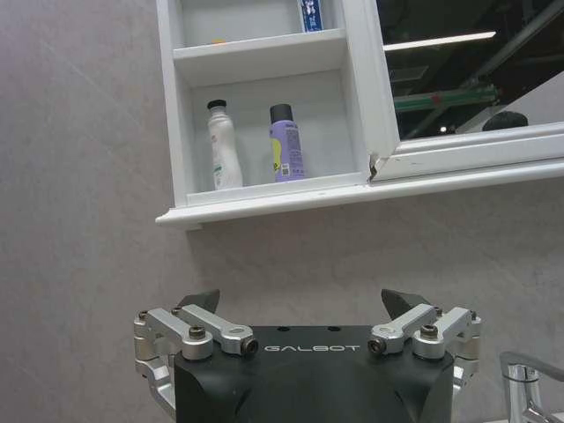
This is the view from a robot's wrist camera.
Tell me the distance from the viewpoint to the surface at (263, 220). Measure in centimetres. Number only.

58.9

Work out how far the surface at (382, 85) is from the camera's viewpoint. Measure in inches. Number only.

19.2

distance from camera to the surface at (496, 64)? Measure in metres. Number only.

0.531

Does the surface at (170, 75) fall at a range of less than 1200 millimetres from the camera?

Yes.

